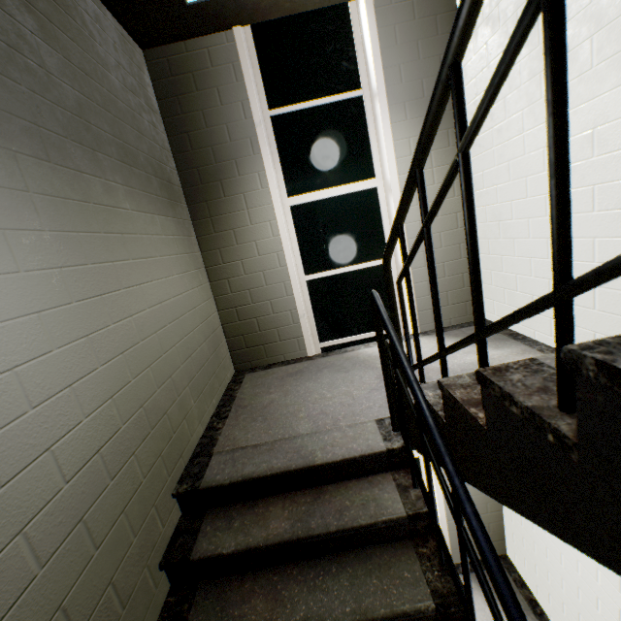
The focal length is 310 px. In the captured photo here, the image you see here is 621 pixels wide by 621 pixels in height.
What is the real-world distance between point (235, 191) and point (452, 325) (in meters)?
2.85

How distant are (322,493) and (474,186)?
10.6 ft

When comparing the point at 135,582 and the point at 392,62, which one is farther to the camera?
the point at 392,62

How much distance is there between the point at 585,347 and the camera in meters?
0.50

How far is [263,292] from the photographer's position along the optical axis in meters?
3.49

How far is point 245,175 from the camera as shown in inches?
127

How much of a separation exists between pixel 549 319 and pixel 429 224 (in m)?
2.24

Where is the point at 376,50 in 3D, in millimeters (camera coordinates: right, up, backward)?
(638, 2493, -2982)

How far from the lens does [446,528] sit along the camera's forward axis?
424 centimetres

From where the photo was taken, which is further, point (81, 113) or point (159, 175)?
point (159, 175)

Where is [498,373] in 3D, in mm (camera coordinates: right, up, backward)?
(488, -163, -807)

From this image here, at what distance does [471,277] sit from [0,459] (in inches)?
61.9

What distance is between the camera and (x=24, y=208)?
4.27 feet

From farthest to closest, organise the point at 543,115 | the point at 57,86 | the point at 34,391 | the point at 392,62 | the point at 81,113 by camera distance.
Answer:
the point at 392,62 > the point at 543,115 > the point at 81,113 > the point at 57,86 > the point at 34,391

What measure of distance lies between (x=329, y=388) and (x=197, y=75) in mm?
3245

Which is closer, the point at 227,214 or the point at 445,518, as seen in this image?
the point at 227,214

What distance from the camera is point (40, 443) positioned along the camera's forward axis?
1.15 meters

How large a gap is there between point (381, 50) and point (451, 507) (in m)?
3.74

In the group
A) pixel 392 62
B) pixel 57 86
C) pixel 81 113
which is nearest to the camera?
pixel 57 86

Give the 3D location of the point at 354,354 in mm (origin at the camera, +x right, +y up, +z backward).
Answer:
(484, -484, -3404)

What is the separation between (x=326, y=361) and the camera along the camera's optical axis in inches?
133

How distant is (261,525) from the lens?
176 cm

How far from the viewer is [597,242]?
2.04m
